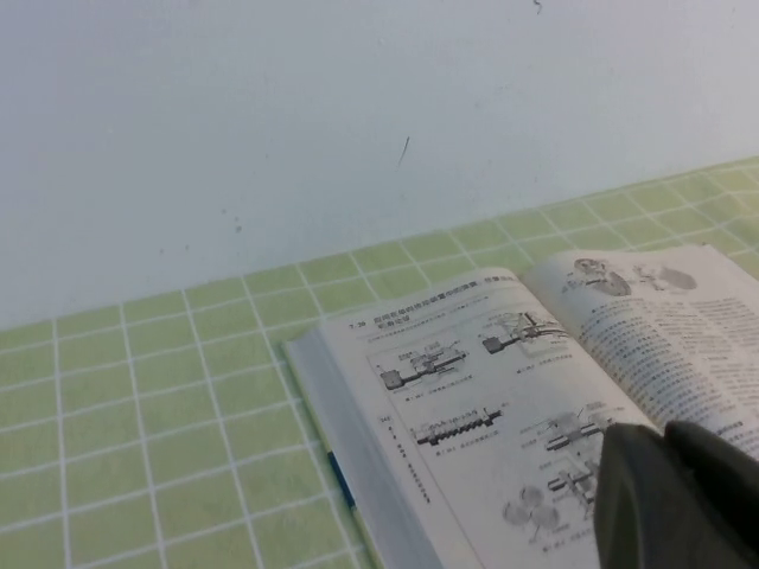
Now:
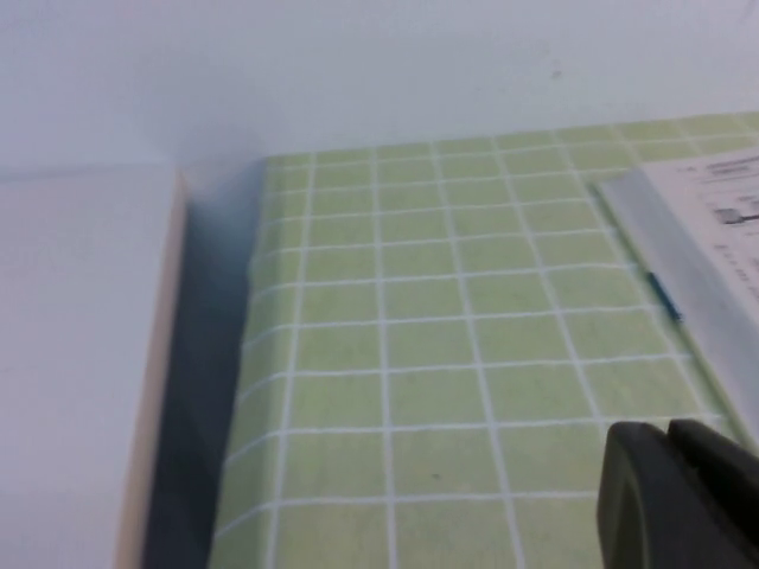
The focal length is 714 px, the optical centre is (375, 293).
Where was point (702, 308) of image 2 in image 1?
[371, 493]
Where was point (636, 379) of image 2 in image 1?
out of view
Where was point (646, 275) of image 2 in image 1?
[327, 455]
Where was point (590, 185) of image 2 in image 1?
[277, 346]
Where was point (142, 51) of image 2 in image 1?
out of view
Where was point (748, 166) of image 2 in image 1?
[408, 315]
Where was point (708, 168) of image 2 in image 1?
[375, 322]
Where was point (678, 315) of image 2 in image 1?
[353, 501]
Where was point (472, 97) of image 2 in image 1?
[155, 260]
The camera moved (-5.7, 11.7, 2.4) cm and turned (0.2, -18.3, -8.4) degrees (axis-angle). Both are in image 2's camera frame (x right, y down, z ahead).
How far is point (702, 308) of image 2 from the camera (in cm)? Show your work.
In image 1: (371, 493)
Lens distortion: small
Without the rotation = (371, 493) rotated by (-0.2, 18.3, 8.4) degrees = (574, 519)
Parallax in y = 519 - 308 = 211 px
Pixels from centre = 519 - 293 = 226 px
Depth = (focal length × move down - pixels from centre × move ahead) / parallax = (714 × 11.7 - 226 × 2.4) / 211 = (8353.8 - 542.4) / 211 = 7811.4 / 211 = 37.0 cm
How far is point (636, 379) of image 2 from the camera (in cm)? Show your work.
In image 1: out of view, so can't triangulate
Depth ≈ 34.3 cm
